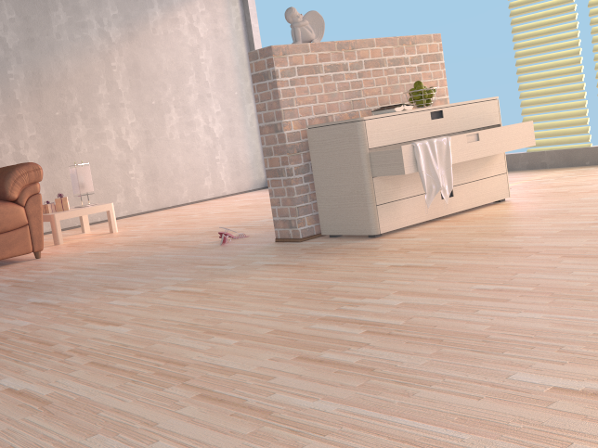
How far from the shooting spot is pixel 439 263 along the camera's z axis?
328 cm

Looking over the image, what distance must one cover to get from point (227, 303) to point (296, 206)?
4.70 feet

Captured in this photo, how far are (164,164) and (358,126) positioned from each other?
4350 millimetres

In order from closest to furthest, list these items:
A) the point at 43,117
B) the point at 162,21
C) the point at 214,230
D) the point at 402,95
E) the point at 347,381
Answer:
the point at 347,381 → the point at 402,95 → the point at 214,230 → the point at 43,117 → the point at 162,21

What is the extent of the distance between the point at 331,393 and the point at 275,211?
2702mm

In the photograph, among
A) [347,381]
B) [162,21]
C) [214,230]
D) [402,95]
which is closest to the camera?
[347,381]

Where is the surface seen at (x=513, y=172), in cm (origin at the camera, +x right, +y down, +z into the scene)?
(167, -40, 662)

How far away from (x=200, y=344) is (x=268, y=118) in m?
2.15

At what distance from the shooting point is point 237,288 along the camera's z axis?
3.37m

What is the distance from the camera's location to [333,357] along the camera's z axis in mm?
2189

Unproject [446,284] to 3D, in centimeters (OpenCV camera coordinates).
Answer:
(51, 21, 290)

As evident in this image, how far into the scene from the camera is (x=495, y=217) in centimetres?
433

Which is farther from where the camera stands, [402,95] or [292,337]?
[402,95]

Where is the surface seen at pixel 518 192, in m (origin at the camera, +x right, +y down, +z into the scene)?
(1.37, -0.20, 5.28)

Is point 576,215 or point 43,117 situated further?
point 43,117

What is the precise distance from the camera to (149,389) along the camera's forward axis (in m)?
2.12

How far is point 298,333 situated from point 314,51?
241cm

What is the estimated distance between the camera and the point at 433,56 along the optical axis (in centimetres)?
520

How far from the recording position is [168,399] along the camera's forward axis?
2.02m

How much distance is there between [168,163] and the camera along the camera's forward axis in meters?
8.19

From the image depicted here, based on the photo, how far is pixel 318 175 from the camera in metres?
4.41

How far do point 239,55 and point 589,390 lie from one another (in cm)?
749

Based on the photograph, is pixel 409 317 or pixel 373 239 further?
pixel 373 239
